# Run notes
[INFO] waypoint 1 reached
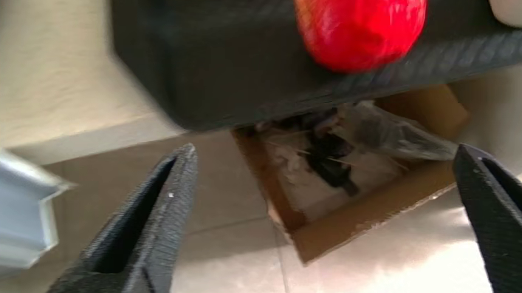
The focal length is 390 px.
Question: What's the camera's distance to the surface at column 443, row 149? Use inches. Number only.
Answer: 37.3

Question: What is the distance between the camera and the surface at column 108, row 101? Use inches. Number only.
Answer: 13.1

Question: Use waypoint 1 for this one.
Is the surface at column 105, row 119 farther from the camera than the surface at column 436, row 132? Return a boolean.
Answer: False

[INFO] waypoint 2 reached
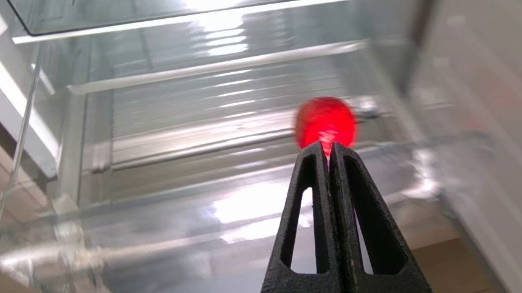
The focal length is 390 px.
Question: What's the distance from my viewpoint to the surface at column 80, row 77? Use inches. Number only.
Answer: 21.9

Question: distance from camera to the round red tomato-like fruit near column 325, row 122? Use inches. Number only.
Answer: 19.1

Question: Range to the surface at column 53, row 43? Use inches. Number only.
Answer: 19.3

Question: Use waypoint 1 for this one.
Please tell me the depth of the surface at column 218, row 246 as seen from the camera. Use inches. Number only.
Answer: 47.1

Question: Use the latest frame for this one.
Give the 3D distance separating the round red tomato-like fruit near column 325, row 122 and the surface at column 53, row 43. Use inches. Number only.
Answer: 13.4

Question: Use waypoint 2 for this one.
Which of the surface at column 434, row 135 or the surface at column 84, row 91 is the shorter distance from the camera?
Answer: surface at column 434, row 135

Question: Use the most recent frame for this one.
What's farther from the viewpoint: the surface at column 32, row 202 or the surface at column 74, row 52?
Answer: surface at column 74, row 52

